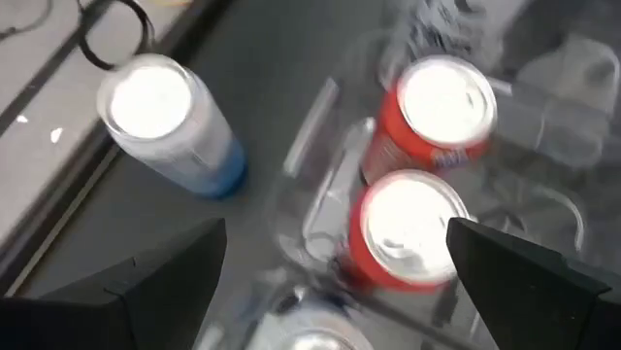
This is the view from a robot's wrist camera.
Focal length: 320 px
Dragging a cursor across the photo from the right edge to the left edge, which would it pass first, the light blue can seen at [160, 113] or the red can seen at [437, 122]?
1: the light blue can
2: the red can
2

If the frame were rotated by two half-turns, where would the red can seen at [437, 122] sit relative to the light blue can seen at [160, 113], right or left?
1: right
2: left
1

